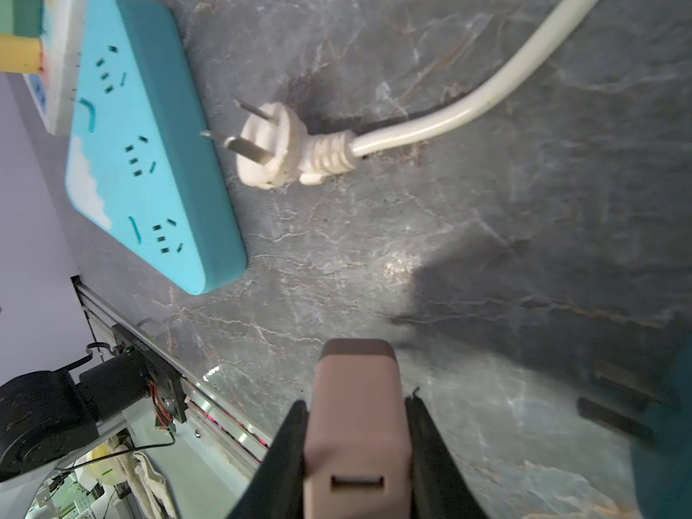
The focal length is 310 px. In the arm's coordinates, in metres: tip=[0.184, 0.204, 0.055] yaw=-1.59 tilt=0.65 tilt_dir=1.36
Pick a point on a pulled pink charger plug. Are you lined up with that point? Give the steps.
Pulled pink charger plug: at (355, 448)
Spot straight below the gripper: (418, 343)
Gap right in the picture ≈ 0.013 m (measured parallel to the ground, though from here the point appears left of the landing spot)
Gap up in the picture ≈ 0.016 m (measured parallel to the ground, though from here the point appears below the landing spot)
Picture right, in the arm's axes = (cos(yaw), sin(yaw)) = (cos(-1.59), sin(-1.59)) = (-0.019, -1.000)
Picture up, in the arm's axes = (-sin(yaw), cos(yaw)) = (1.000, -0.019)
Move = gap right · picture right + gap up · picture up = 0.013 · (-0.019, -1.000) + 0.016 · (1.000, -0.019) = (0.016, -0.013) m
Target = tip + move = (0.184, 0.204) + (0.016, -0.013) = (0.200, 0.191) m
Length of the move = √(0.016² + (-0.013)²) = 0.021 m
Lined up (within 0.02 m)? 0.021 ≥ 0.02, so no
